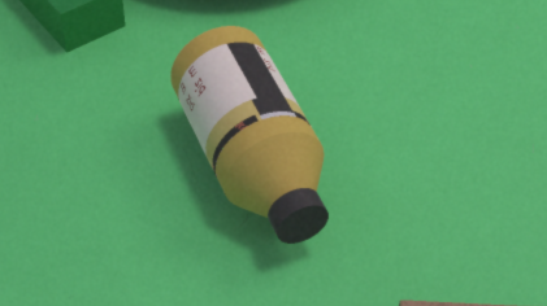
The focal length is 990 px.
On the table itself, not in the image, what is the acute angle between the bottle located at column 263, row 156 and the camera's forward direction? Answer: 25 degrees
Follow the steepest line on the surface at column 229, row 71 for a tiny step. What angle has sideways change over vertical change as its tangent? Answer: 78 degrees
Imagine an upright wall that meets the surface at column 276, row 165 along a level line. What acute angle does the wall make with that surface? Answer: 54 degrees
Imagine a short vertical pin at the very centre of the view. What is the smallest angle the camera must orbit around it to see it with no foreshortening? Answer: 47 degrees
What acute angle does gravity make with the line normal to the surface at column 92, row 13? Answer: 90 degrees
